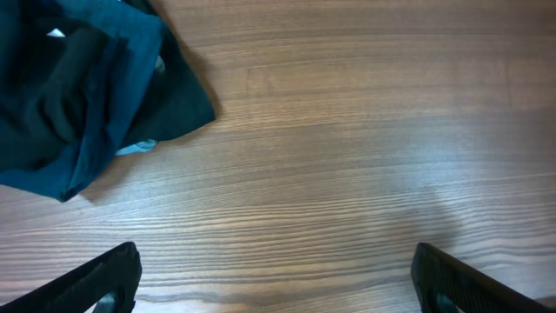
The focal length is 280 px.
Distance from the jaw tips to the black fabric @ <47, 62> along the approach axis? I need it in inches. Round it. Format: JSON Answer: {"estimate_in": 9}
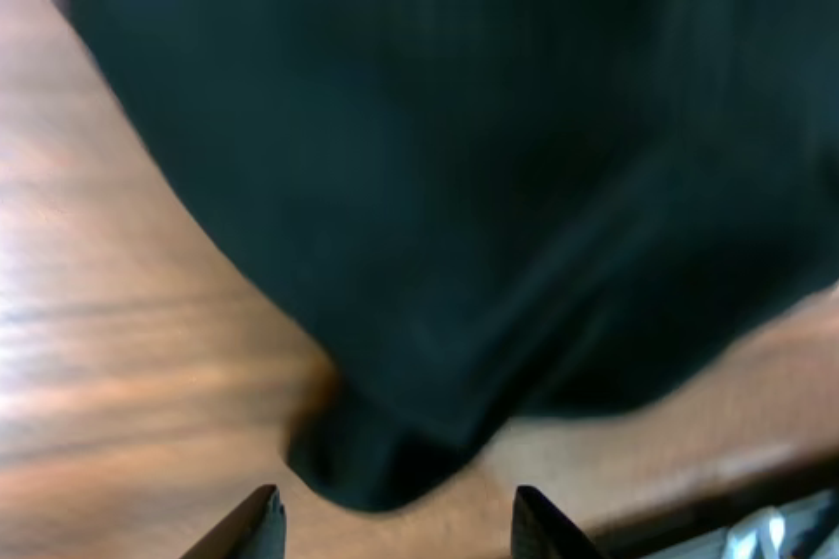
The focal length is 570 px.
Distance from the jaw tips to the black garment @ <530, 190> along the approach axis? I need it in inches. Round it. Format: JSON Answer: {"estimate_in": 2}
